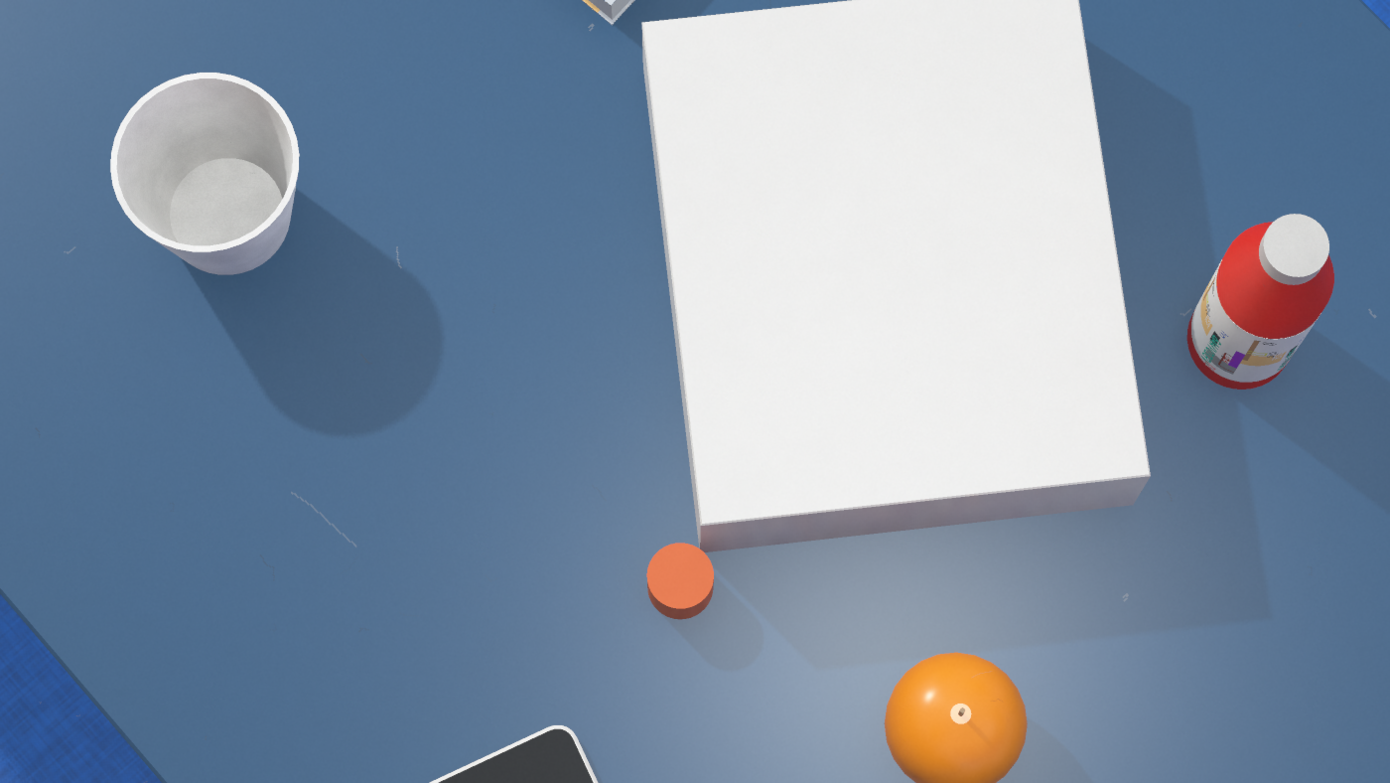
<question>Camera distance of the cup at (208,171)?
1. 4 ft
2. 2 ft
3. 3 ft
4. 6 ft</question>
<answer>4</answer>
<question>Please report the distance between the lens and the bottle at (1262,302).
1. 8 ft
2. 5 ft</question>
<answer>2</answer>
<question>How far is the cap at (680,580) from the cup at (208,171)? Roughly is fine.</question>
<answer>1 ft</answer>
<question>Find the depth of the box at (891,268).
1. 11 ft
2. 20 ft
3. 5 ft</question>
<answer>3</answer>
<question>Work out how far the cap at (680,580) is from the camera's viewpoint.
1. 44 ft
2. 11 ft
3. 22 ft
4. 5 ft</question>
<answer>4</answer>
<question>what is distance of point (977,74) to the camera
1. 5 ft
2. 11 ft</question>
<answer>1</answer>
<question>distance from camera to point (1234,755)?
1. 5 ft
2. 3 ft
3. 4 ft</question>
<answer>1</answer>
